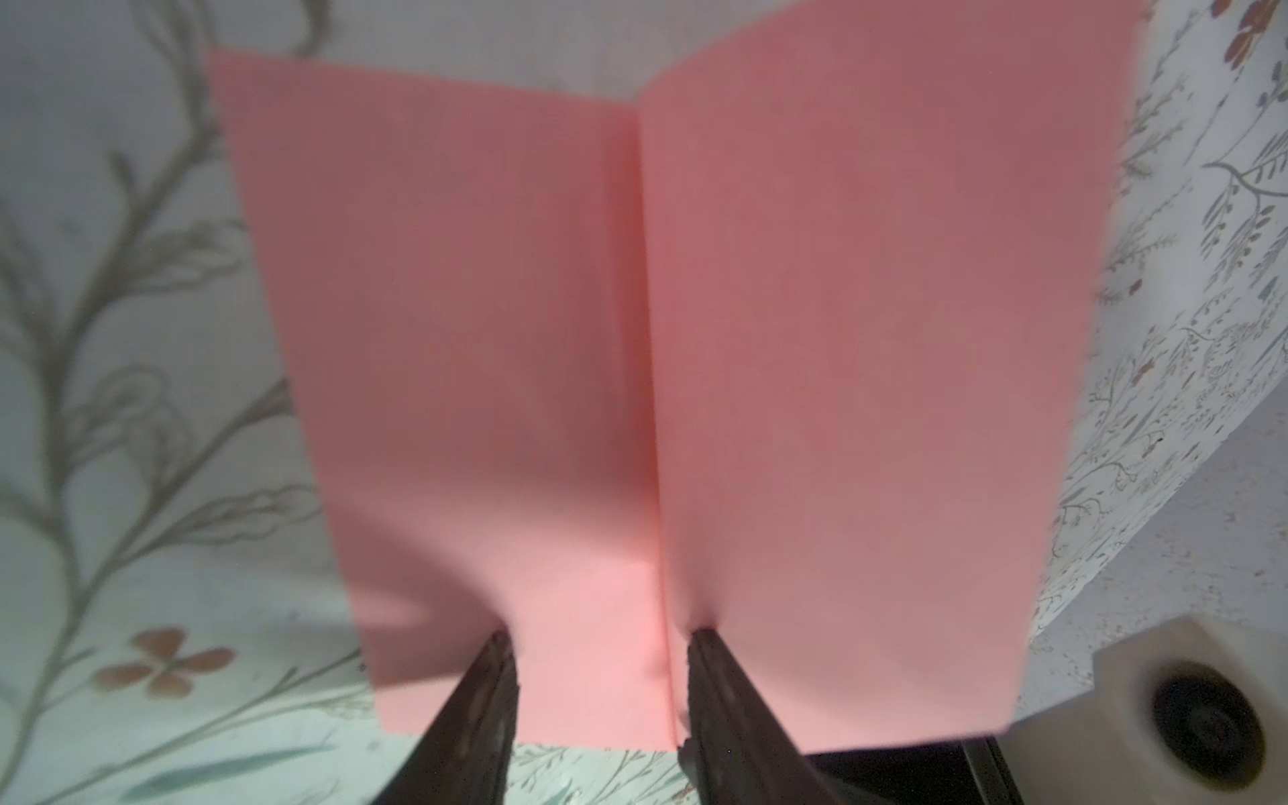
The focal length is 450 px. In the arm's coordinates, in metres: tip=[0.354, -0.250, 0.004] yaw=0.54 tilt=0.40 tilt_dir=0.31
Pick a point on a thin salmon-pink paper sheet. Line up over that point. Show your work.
Thin salmon-pink paper sheet: at (445, 300)
Spot straight below the gripper: (592, 632)
Gap right in the image: about -0.017 m
Gap up in the image: about 0.072 m
Image right, in the arm's axes = (cos(yaw), sin(yaw)) = (cos(0.54), sin(0.54)) = (0.858, 0.514)
Image up, in the arm's axes = (-sin(yaw), cos(yaw)) = (-0.514, 0.858)
Move = gap right * image right + gap up * image up = -0.017 * (0.858, 0.514) + 0.072 * (-0.514, 0.858) = (-0.052, 0.053) m
Target = tip + move = (0.354, -0.250) + (-0.052, 0.053) = (0.302, -0.197) m
Length of the move = sqrt((-0.052)^2 + 0.053^2) = 0.074 m
Lined up before the move (within 0.02 m)? 0.074 >= 0.02, so no
